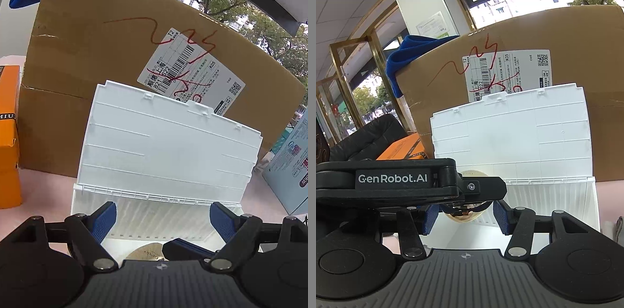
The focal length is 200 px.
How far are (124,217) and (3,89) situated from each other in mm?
273

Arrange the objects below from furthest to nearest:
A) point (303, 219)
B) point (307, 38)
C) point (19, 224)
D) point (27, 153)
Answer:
point (307, 38) → point (303, 219) → point (27, 153) → point (19, 224)

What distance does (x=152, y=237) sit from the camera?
25.9cm

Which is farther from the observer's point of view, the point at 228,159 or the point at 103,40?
the point at 228,159

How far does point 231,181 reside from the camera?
0.787ft

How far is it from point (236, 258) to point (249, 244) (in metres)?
0.014

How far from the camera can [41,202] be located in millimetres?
249

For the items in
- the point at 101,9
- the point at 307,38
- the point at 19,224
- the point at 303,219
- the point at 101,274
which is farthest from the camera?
the point at 307,38

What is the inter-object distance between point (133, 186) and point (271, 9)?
14.343 feet

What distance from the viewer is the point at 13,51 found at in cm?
108.7

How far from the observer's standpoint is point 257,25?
297.7cm

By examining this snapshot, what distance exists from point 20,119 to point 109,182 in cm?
15.6

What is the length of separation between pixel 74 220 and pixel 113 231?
15.6 centimetres

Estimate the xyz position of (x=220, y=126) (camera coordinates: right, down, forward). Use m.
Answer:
(0.073, -0.031, 0.213)

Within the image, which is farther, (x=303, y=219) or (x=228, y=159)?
(x=303, y=219)

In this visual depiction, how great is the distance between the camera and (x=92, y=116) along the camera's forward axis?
17.0 cm

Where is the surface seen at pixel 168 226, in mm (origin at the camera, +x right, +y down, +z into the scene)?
(19, 95, 250)

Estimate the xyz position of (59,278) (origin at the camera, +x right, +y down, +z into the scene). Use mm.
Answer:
(-30, 38, 49)

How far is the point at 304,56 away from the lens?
2.735 metres

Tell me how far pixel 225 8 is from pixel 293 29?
1514 millimetres

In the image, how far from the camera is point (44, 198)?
25.7 centimetres

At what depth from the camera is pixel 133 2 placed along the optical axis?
0.169m
